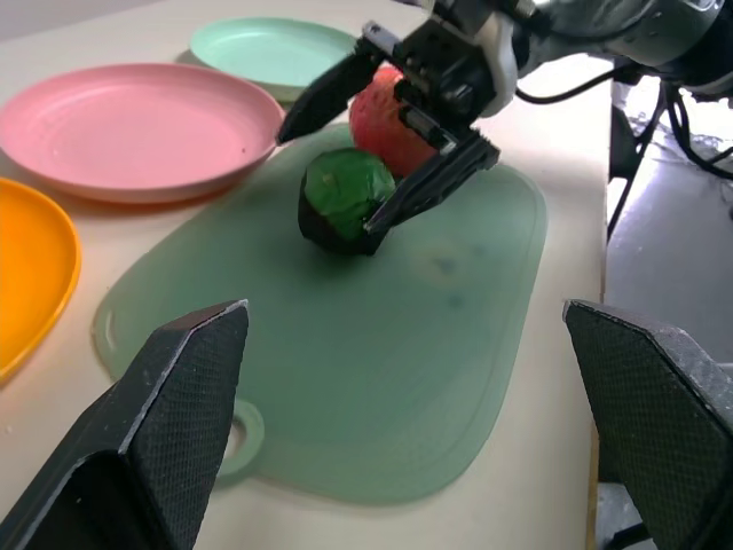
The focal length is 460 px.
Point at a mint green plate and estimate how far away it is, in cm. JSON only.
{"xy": [378, 363], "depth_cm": 22.5}
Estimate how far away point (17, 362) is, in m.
0.189
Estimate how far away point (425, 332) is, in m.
0.243
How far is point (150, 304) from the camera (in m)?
0.233
